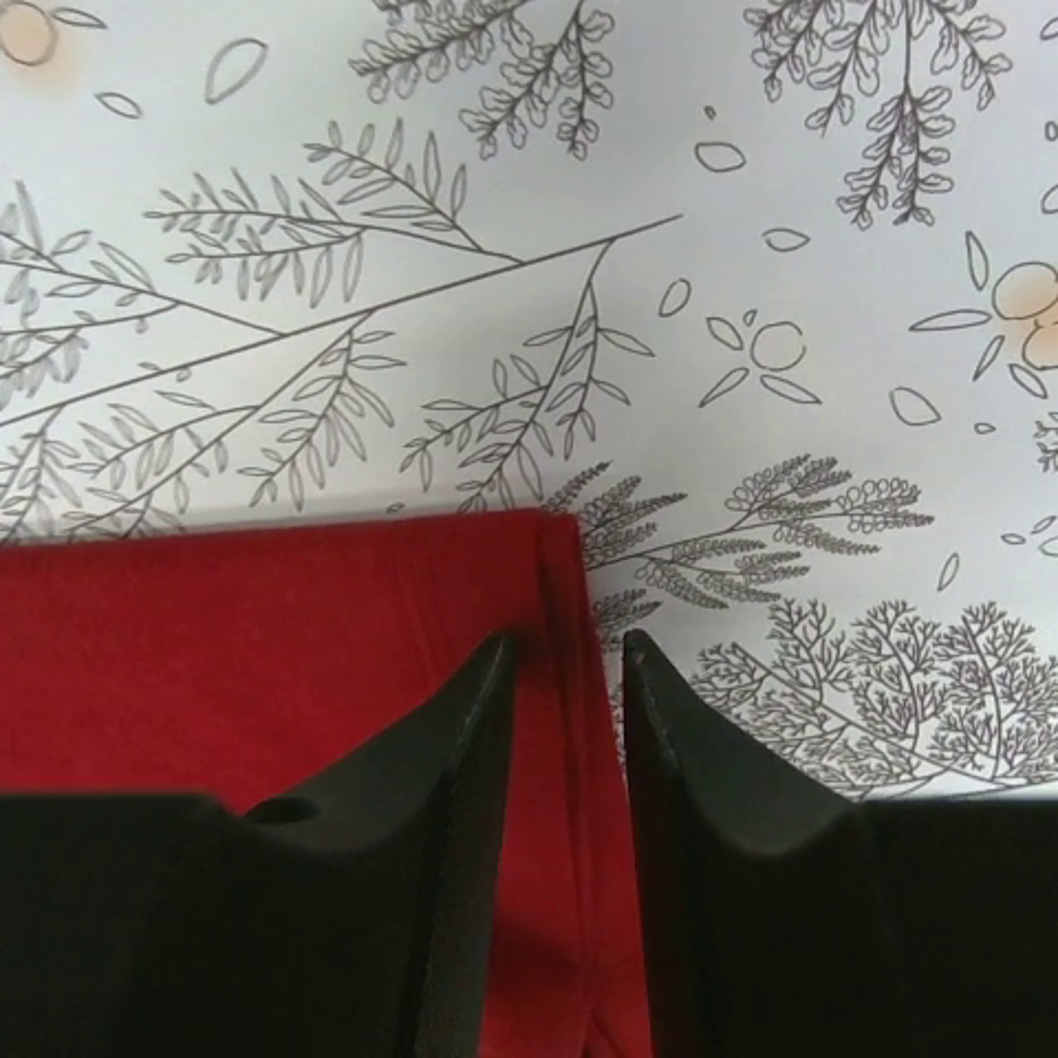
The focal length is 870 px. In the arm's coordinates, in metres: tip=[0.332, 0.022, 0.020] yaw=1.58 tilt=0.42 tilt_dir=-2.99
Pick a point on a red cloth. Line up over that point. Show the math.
Red cloth: pixel (217, 662)
Spot straight below the gripper: (569, 627)
Gap right in the picture: about -0.067 m
Gap up in the picture: about -0.010 m
Picture right, in the arm's axes = (cos(yaw), sin(yaw)) = (cos(1.58), sin(1.58)) = (-0.009, 1.000)
Picture up, in the arm's axes = (-sin(yaw), cos(yaw)) = (-1.000, -0.009)
Move = gap right * picture right + gap up * picture up = -0.067 * (-0.009, 1.000) + (-0.010) * (-1.000, -0.009) = (0.011, -0.067) m
Goal = tip + move = (0.332, 0.022) + (0.011, -0.067) = (0.343, -0.045) m
Distance to move = sqrt(0.011^2 + (-0.067)^2) = 0.068 m
Lined up already (within 0.02 m)? 0.068 >= 0.02, so no
